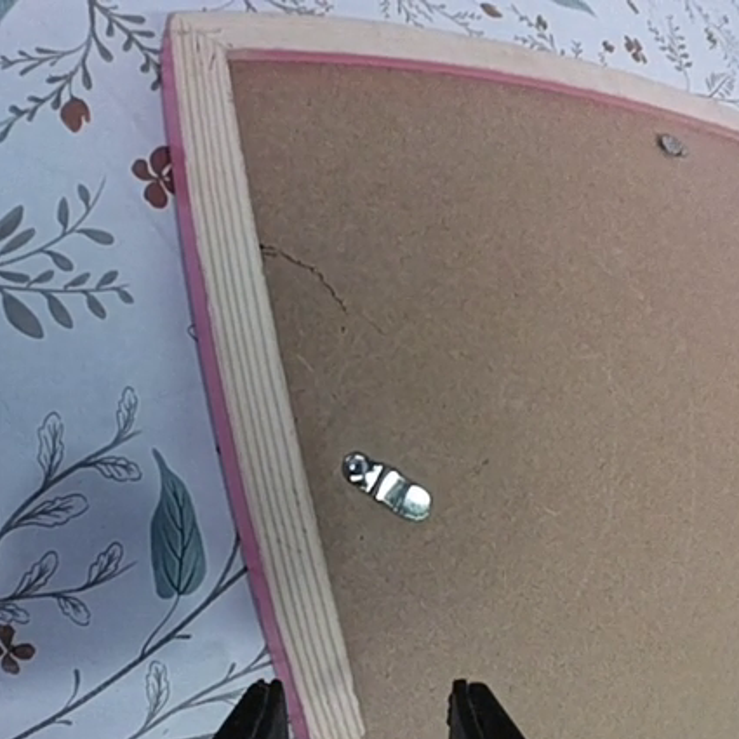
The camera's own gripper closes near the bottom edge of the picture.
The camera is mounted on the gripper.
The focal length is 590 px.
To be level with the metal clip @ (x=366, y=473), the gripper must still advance 5.9 centimetres.
